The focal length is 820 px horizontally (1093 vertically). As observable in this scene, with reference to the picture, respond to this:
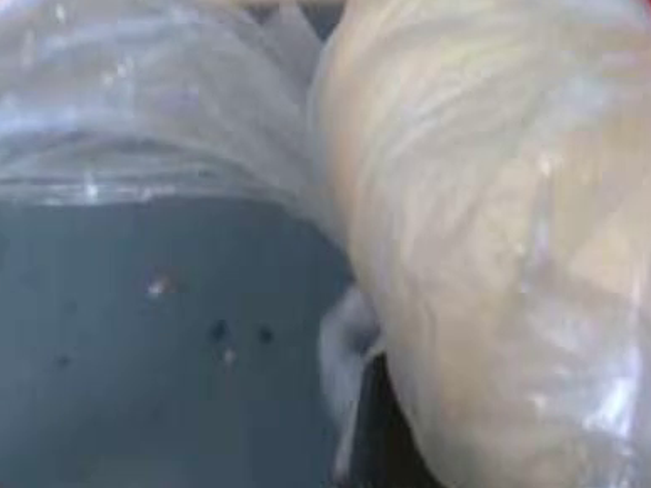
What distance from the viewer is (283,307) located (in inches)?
7.45

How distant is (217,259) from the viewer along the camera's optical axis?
0.197 meters

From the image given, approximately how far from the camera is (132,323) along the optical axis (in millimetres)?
186

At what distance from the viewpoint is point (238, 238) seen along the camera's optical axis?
0.657 ft

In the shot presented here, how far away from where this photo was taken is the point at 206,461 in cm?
16.7

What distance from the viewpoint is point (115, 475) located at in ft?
0.542

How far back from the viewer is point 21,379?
0.178 metres

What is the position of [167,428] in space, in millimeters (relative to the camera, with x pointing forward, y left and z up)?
(171, 32, -29)

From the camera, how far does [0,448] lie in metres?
0.169

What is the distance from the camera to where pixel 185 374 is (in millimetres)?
178
